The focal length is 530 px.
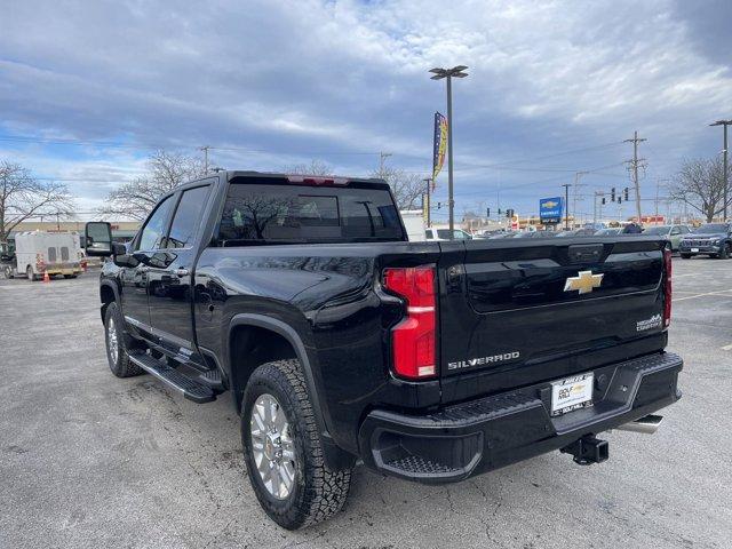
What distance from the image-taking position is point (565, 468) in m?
3.51

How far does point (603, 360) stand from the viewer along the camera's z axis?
2811 mm

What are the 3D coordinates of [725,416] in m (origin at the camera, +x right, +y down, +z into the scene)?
(2.97, 1.18, 4.41)

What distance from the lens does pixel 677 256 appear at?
2912 centimetres

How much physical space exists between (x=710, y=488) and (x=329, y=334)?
2.60 meters

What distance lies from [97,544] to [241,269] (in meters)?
1.63

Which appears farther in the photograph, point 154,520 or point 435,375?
point 154,520

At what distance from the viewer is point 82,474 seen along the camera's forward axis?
3578 mm

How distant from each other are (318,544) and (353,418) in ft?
2.80

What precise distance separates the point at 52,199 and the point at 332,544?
173ft

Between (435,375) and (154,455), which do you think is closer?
(435,375)

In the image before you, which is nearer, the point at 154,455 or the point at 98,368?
the point at 154,455

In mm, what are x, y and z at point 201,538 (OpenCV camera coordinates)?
(-863, 1387, 2807)

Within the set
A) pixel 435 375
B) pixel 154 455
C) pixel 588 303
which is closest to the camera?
pixel 435 375

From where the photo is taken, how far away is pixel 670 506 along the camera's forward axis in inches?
119

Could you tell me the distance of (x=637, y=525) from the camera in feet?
9.30

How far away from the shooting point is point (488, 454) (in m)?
2.21

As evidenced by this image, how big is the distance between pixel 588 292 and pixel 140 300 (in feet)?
12.6

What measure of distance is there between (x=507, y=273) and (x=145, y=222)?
4.16 metres

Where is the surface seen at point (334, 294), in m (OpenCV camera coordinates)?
(-0.14, 0.09, 2.41)

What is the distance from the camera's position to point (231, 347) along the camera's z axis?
3279 millimetres

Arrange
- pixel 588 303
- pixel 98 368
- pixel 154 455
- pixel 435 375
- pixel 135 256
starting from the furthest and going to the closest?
pixel 98 368, pixel 135 256, pixel 154 455, pixel 588 303, pixel 435 375

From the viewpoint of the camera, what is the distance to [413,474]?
2.18 metres
